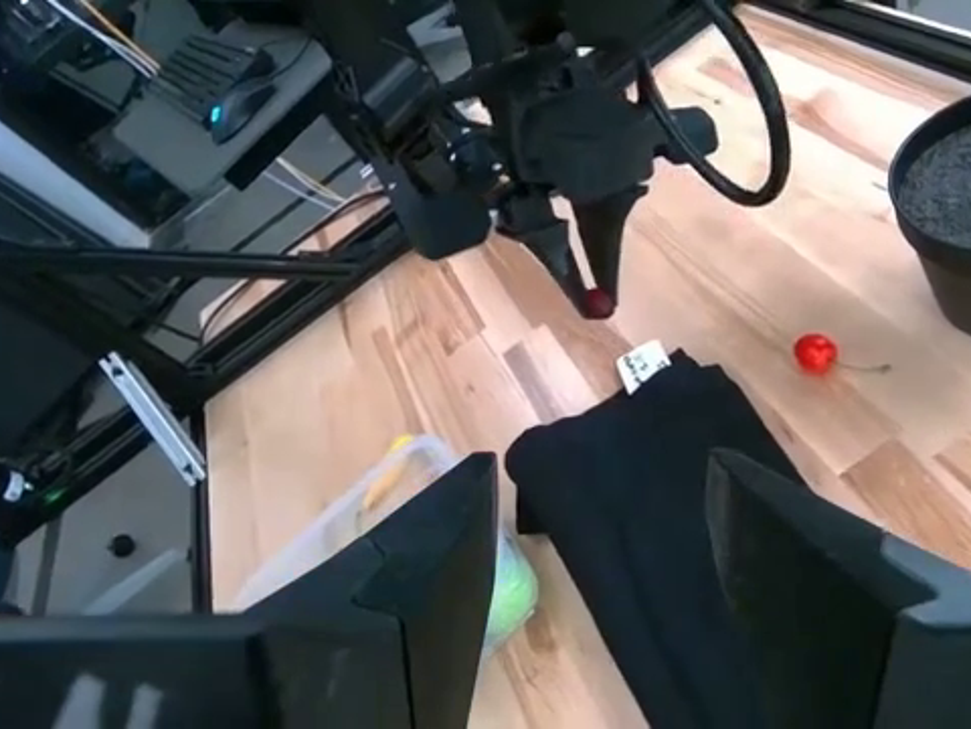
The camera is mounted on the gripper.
- Are my fingertips within 0.2 m of the red cherry at (816, 347)?
- Nope
